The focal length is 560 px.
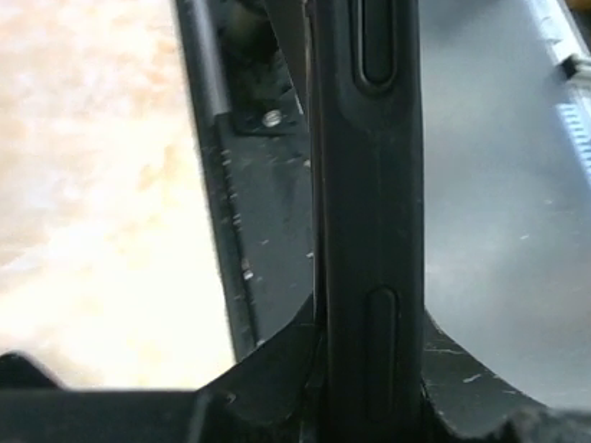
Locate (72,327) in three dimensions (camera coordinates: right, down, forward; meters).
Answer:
(-0.145, 0.069, 0.386)

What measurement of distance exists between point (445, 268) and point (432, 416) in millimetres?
466

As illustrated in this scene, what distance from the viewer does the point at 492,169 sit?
1.986 ft

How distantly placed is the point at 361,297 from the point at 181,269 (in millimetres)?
377

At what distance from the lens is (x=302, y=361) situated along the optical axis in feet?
0.301

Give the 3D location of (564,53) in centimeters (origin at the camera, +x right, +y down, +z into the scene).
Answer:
(38.9, -24.4, 77.3)

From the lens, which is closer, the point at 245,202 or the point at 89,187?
the point at 89,187

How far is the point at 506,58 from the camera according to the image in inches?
27.99

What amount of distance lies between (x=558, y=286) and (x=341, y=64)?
1.892 feet

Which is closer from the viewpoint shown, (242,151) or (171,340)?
(171,340)

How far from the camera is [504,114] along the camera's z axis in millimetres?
657

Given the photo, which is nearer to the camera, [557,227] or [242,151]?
[242,151]

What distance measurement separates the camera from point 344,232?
0.211ft

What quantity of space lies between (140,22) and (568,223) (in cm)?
49.4

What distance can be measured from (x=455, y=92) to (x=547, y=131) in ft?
0.458

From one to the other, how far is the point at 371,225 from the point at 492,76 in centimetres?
68.7

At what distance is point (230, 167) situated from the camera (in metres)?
0.483

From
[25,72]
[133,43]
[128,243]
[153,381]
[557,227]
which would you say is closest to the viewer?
[153,381]

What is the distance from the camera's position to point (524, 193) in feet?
1.987

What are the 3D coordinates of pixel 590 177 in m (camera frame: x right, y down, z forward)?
(0.371, -0.056, 0.668)

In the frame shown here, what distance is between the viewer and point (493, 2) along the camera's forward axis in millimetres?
759

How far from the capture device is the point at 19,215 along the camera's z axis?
40.6 centimetres

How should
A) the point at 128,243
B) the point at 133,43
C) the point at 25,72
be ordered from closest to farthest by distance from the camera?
the point at 128,243
the point at 25,72
the point at 133,43
